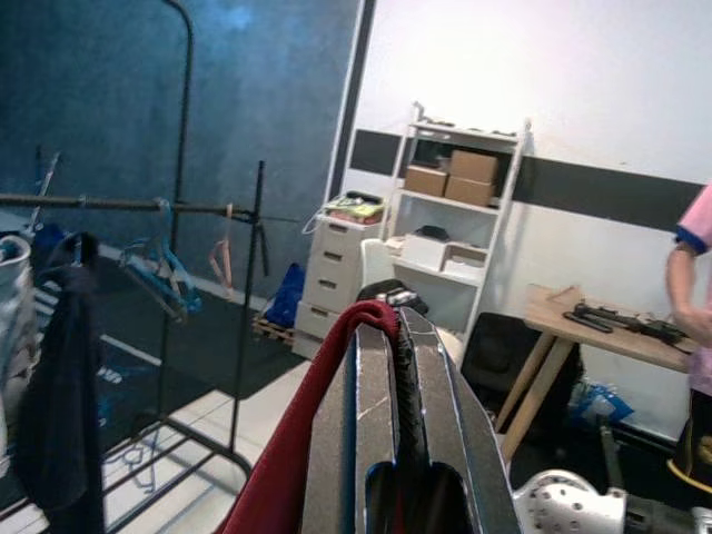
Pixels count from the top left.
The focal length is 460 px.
Operator: How far from the camera would you say the spot at (156,263) is? Give it in mm. Reply in plain English.
Robot: Measured from the camera, the spot at (156,263) is 985 millimeters away.
Operator: Depth reading at the spot at (576,319)? Give it in mm. Reply in plain English.
Robot: The camera sees the spot at (576,319) at a depth of 1437 millimeters.
Operator: Is the spot at (398,415) nearer the camera than the spot at (591,312), or is it the reverse? Reply in plain English.
Robot: Comparing the spot at (398,415) and the spot at (591,312), the smaller distance from the camera belongs to the spot at (398,415).
Operator: How far from the camera would you say the spot at (494,496) is? Give it in mm. Reply in plain English.
Robot: In this image, the depth of the spot at (494,496) is roughly 60 millimeters.
Operator: Let me check the distance from the spot at (346,419) to the spot at (398,415). Give it in mm. Reply in plain English.
Robot: The 3D distance between the spot at (346,419) and the spot at (398,415) comes to 11 millimeters.
Operator: How far back from the lens is the spot at (346,419)? Give it in mm. Reply in plain English.
Robot: From the lens, the spot at (346,419) is about 69 millimeters away.
